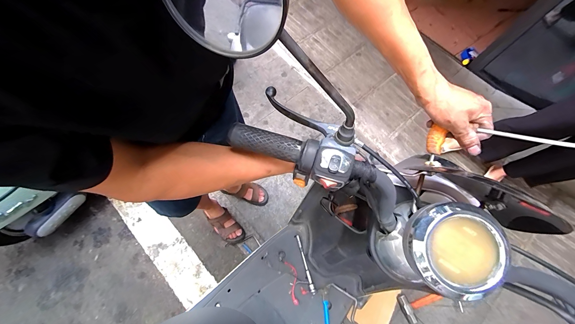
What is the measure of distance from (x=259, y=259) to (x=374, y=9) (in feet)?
2.71

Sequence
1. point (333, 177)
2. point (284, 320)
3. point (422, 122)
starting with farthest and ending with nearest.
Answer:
point (422, 122) → point (284, 320) → point (333, 177)

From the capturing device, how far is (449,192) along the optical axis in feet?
1.43

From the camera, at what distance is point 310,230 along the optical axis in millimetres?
960

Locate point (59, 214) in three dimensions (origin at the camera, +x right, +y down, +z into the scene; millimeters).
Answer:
(-898, 205, 992)

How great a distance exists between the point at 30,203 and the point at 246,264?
743 mm

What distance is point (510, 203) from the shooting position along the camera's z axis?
36.5cm

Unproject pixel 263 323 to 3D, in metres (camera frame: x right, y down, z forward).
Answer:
(-0.078, 0.536, 0.833)

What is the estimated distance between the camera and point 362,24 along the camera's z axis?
374 millimetres

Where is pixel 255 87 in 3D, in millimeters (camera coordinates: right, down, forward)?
(-200, -465, 1578)

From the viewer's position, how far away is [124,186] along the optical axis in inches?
11.62

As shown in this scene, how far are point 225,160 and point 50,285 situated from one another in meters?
1.25

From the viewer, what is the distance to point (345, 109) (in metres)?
0.29

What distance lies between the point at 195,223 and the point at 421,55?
1.15 m

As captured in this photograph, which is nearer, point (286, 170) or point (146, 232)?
point (286, 170)

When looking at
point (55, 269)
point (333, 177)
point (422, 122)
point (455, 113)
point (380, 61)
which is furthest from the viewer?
point (380, 61)

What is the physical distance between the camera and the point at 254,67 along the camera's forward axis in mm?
1617

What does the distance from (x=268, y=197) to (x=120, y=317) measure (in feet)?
2.58

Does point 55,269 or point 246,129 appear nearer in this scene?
point 246,129

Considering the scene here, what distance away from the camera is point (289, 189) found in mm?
1336

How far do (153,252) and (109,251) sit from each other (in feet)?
0.65

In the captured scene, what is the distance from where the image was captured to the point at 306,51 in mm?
1671

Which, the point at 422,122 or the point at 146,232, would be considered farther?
the point at 422,122
